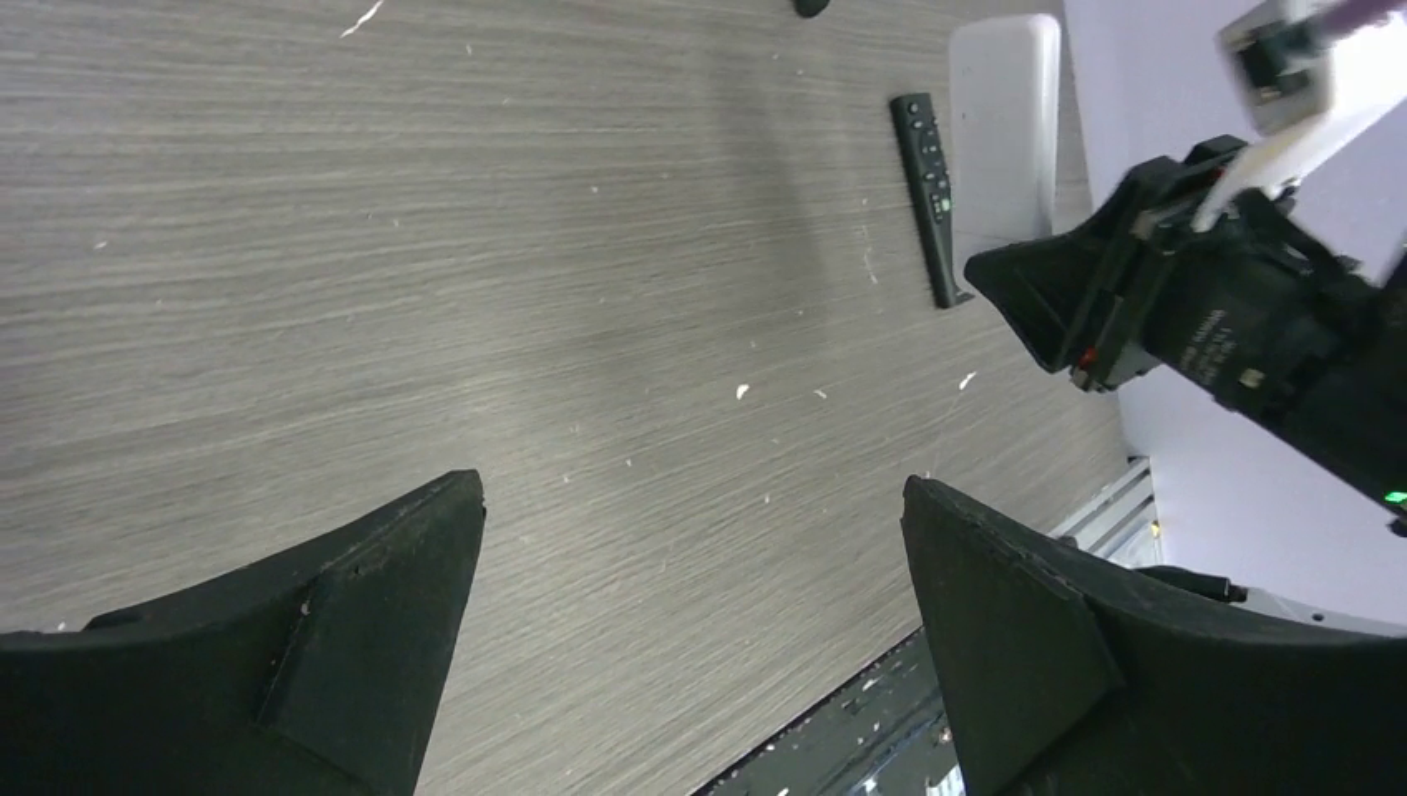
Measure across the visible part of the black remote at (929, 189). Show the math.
Actual size ≈ 14.9 cm
Edge pixels: (908, 95), (956, 304)
Size in the image = sqrt((956 - 908)^2 + (304 - 95)^2) = 214 px
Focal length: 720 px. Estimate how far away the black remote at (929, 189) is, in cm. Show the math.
Distance = focal length * actual size / size in the image = 720 * 14.9 / 214 = 50.1 cm
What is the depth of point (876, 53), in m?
0.490
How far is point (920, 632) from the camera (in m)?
0.486
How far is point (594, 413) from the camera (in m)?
0.335
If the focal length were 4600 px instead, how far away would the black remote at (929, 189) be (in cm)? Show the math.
Distance = focal length * actual size / size in the image = 4600 * 14.9 / 214 = 320.3 cm
